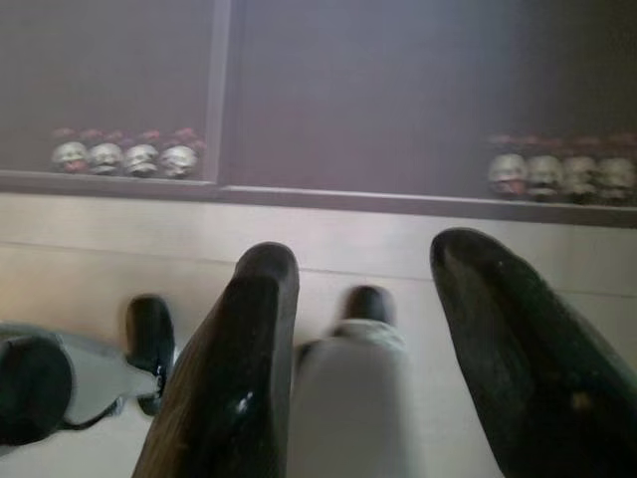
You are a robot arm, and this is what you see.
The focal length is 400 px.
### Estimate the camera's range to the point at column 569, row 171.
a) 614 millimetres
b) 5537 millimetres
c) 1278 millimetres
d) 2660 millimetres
a

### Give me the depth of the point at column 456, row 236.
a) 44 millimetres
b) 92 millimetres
b

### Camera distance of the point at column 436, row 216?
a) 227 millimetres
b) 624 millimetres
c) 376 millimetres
b

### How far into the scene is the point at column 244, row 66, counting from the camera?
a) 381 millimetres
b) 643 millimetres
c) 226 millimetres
b

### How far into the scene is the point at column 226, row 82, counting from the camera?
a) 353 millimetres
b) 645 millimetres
b

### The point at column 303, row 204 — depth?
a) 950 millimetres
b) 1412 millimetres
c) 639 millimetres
c

